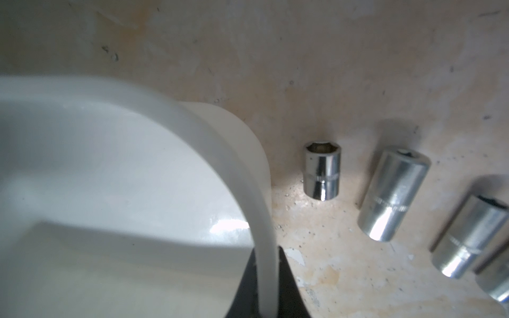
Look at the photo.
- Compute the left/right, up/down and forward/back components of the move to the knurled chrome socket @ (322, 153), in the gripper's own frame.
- right by 3.0 cm / up by 4.9 cm / forward by 1.7 cm
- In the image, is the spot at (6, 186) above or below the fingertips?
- above
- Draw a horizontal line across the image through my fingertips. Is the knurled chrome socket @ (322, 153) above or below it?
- above
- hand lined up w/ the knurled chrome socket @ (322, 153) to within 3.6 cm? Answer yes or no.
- no
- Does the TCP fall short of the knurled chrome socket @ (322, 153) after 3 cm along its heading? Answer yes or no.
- no
